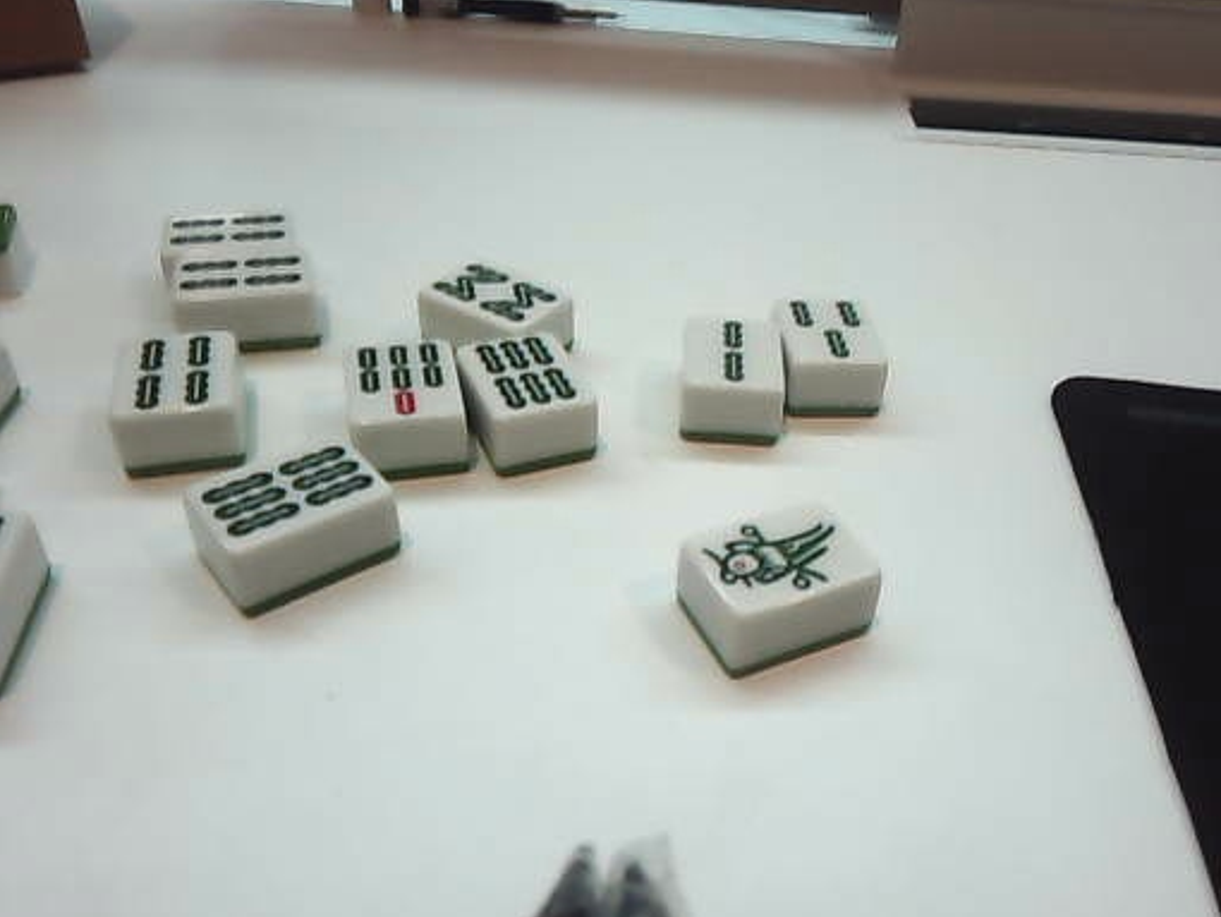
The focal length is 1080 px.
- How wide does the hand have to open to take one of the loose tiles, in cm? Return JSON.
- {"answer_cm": 3.2}
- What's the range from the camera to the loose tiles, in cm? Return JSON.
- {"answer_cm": 31.1}
